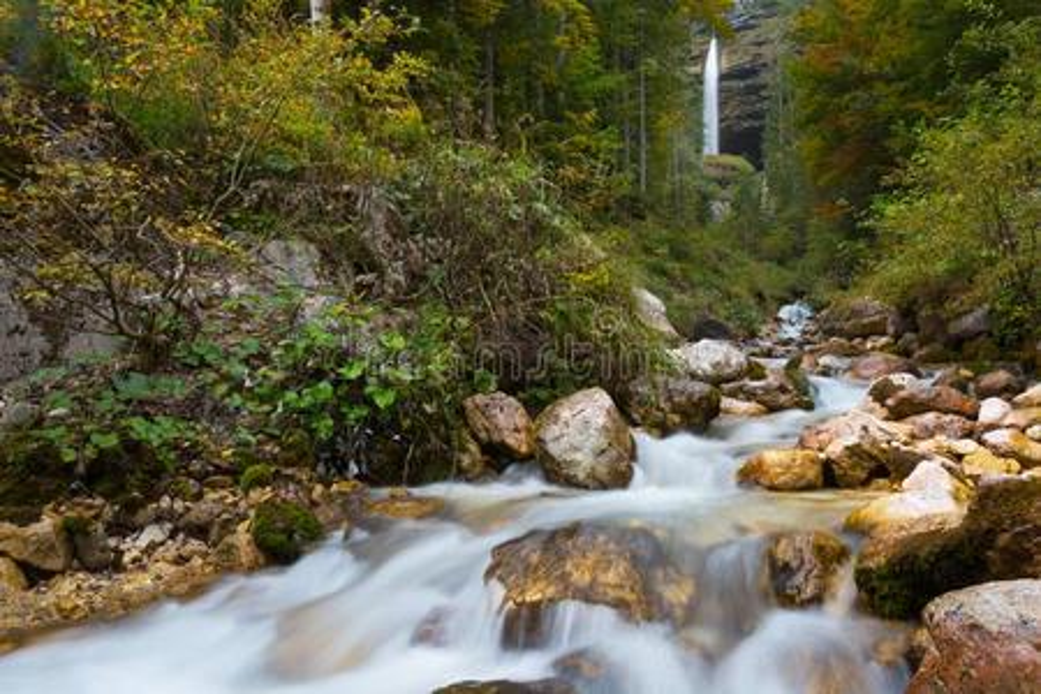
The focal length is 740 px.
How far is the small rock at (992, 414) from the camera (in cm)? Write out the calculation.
Endpoints: (977, 410), (1012, 410)
Real size ≈ 28.2 cm
Apparent size = 1012 - 977 = 35 px
Depth = focal length × real size / apparent size = 740 × 28.2 / 35 = 596.2 cm
